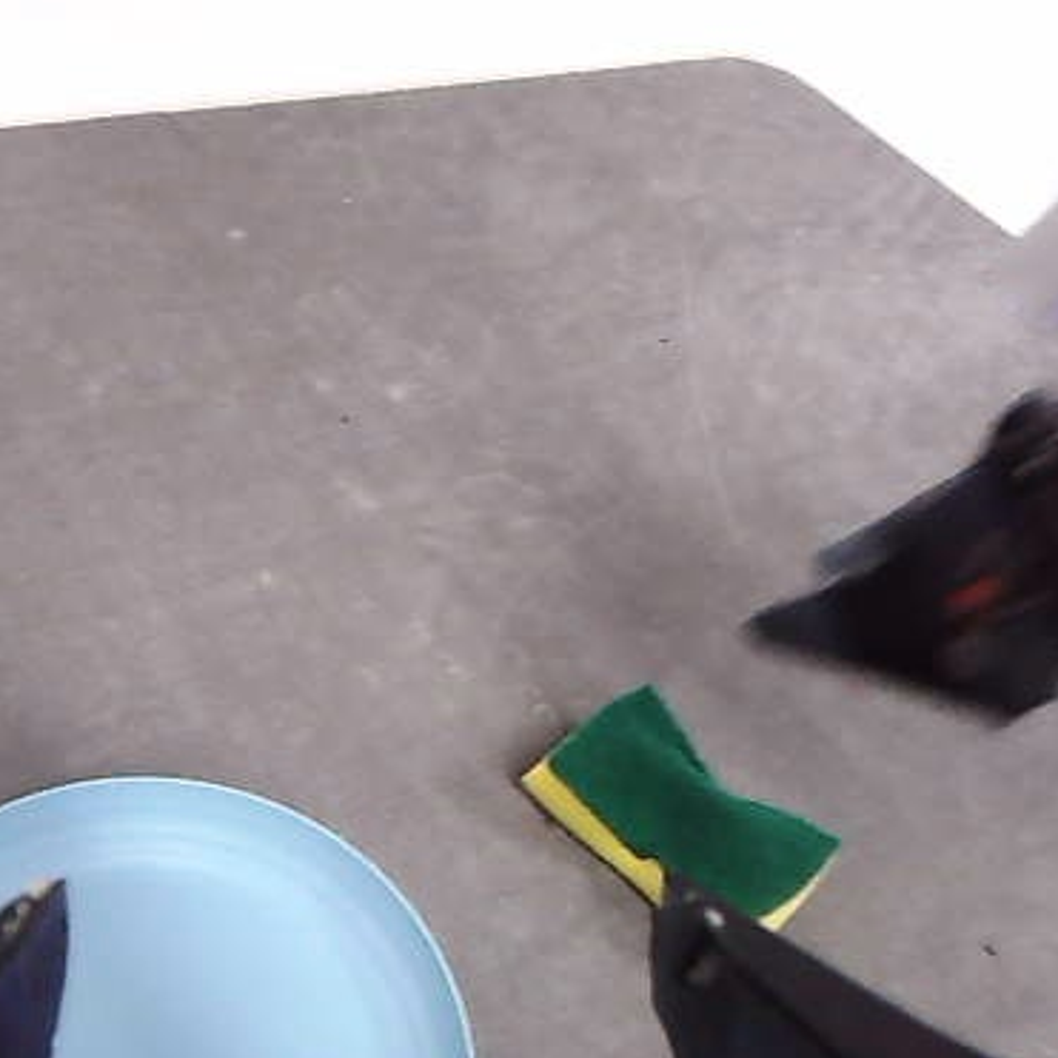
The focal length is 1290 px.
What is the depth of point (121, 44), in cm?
75.4
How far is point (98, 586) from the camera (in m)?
0.548
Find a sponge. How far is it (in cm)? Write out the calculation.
Location: (628, 785)
Endpoints: (573, 732), (795, 912)
Span in the image = sqrt((795 - 573)^2 + (912 - 732)^2) = 286 px
True span: about 10.6 cm
Depth = focal length * true span / span in the image = 1290 * 10.6 / 286 = 47.8 cm
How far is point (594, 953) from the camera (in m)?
0.484
